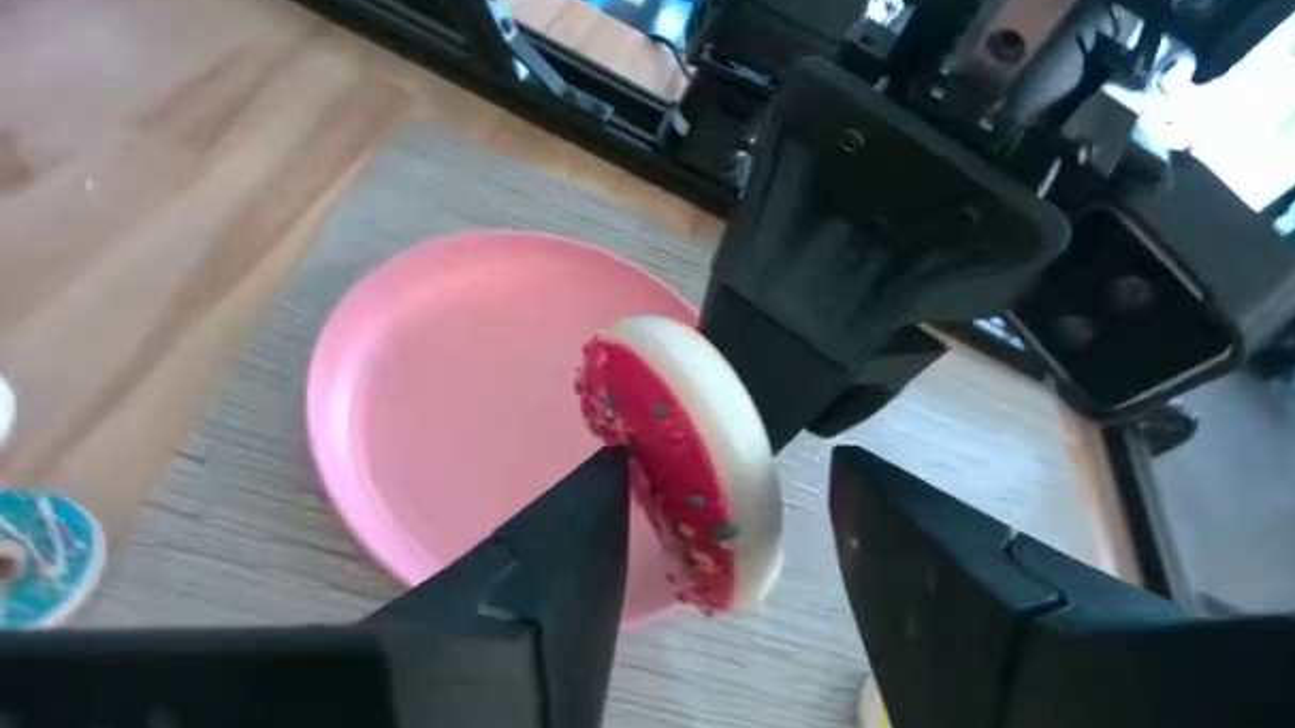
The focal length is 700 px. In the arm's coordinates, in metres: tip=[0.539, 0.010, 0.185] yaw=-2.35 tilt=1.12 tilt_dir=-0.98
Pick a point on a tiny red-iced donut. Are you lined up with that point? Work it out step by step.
Tiny red-iced donut: pixel (670, 408)
Spot straight below the gripper: (749, 488)
Offset right in the image ~ -0.016 m
Offset up in the image ~ 0.007 m
Image right, in the arm's axes = (cos(yaw), sin(yaw)) = (cos(-2.35), sin(-2.35)) = (-0.703, -0.711)
Image up, in the arm's axes = (-sin(yaw), cos(yaw)) = (0.711, -0.703)
Move = offset right * image right + offset up * image up = -0.016 * (-0.703, -0.711) + 0.007 * (0.711, -0.703) = (0.016, 0.006) m
New position = tip + move = (0.539, 0.010) + (0.016, 0.006) = (0.555, 0.016) m
Distance to move = sqrt(0.016**2 + 0.006**2) = 0.017 m
Lined up (within 0.02 m)? 0.017 < 0.02, so yes
